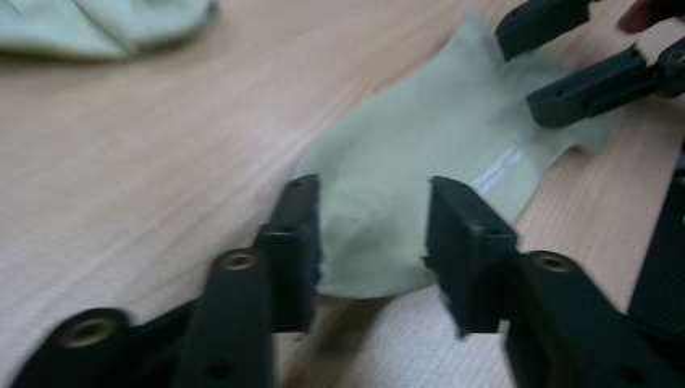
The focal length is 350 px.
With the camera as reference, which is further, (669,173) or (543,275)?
(669,173)

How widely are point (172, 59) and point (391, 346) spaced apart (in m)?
0.140

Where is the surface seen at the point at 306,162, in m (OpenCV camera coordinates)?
(-0.013, -0.011, 0.126)

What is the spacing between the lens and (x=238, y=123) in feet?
0.448

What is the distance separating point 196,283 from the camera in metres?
0.104

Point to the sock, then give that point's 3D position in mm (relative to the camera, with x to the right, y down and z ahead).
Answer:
(404,152), at (26, -17, 146)

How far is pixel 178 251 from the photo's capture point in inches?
4.24

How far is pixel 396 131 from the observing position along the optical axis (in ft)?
0.495

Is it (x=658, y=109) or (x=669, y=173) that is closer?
(x=669, y=173)

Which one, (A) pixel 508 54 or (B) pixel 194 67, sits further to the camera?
(A) pixel 508 54

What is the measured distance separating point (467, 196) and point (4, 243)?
5.03 inches

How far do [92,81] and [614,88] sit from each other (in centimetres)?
20.4

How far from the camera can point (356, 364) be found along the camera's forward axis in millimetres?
103

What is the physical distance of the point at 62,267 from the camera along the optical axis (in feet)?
0.323

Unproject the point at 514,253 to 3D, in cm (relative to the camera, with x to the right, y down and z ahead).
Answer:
(3.5, 1.2, 7.1)

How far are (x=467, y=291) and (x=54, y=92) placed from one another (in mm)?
152

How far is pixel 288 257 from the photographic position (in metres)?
0.072

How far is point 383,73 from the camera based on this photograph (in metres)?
0.171
